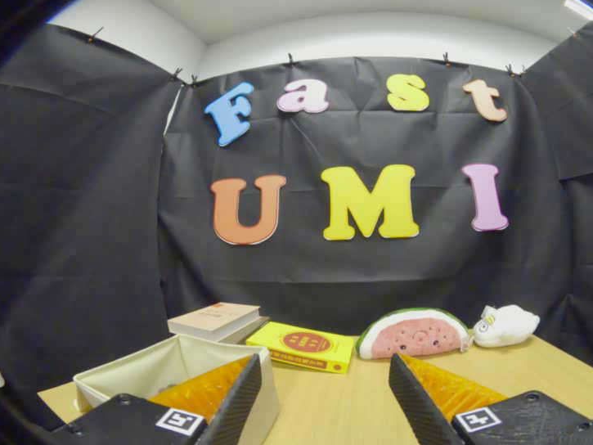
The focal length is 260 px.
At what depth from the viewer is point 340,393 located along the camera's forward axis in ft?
1.37

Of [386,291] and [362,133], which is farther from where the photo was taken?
[362,133]

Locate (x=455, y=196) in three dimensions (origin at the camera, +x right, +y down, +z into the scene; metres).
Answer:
(0.589, -0.121, 0.853)

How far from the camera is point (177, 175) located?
1.14 m

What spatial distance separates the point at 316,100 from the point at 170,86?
2.776ft

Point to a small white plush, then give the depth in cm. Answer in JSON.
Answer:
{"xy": [506, 325], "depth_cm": 47.0}

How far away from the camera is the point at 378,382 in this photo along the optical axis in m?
0.45

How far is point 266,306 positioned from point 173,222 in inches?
23.31

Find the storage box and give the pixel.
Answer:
(128, 370)

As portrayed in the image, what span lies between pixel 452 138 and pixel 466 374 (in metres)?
0.96

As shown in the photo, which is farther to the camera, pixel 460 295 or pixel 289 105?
pixel 289 105

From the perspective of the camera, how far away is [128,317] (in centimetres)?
89.0

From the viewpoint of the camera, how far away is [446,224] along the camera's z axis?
0.85 meters

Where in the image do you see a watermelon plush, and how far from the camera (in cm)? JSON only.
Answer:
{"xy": [413, 335], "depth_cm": 55.0}

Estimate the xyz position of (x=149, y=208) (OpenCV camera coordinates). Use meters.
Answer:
(-0.694, -0.087, 1.094)

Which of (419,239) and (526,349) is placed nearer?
(526,349)

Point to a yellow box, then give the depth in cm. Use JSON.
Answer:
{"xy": [302, 346], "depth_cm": 59.0}

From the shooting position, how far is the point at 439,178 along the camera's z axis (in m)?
0.88

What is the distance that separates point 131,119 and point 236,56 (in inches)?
29.99

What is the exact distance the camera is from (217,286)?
3.401ft

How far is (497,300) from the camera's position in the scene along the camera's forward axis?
0.75 metres
